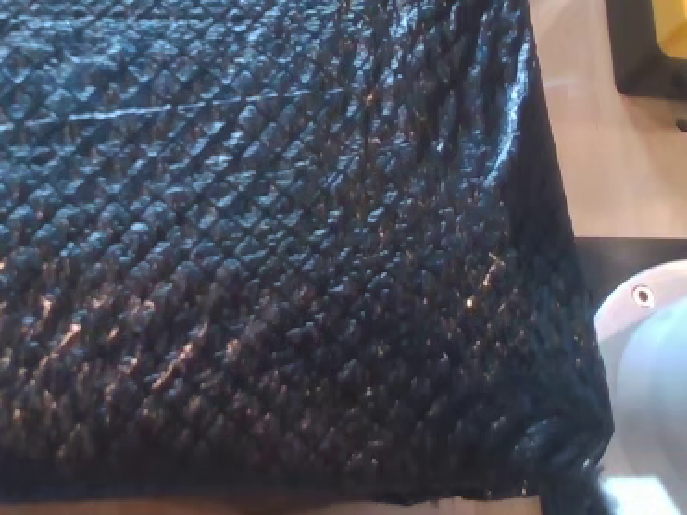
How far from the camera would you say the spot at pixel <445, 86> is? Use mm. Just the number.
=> 362
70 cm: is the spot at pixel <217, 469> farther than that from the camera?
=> No
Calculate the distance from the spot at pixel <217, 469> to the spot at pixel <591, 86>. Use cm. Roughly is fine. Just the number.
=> 27
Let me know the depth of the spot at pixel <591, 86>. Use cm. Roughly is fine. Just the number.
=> 49
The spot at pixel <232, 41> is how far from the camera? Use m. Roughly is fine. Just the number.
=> 0.35
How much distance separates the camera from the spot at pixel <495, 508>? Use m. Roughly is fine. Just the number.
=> 0.42
